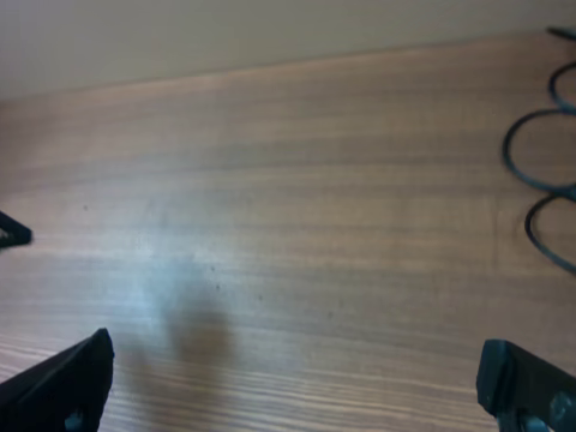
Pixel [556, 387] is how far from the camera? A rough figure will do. 7 centimetres
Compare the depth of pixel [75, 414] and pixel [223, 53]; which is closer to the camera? pixel [75, 414]
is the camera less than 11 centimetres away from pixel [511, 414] yes
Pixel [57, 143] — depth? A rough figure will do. 75 centimetres
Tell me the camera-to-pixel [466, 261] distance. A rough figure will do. 43 centimetres
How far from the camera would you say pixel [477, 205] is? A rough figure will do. 45 centimetres
